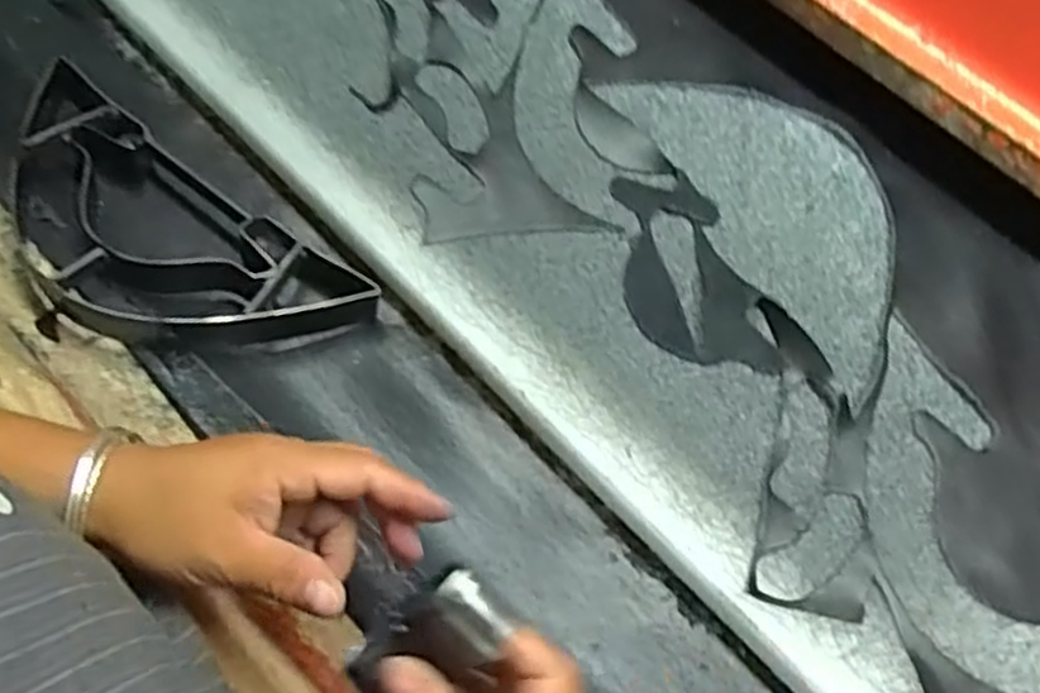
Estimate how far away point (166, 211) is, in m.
0.529
